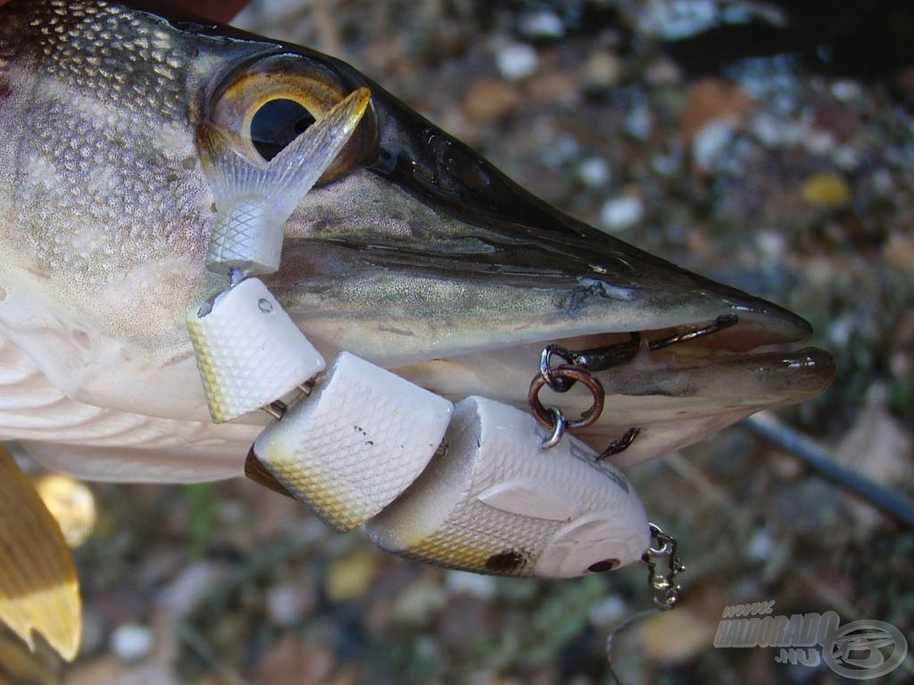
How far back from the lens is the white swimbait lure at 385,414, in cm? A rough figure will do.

The camera is 19 cm from the white swimbait lure at 385,414.

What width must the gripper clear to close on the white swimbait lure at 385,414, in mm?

I'd estimate 23 mm.

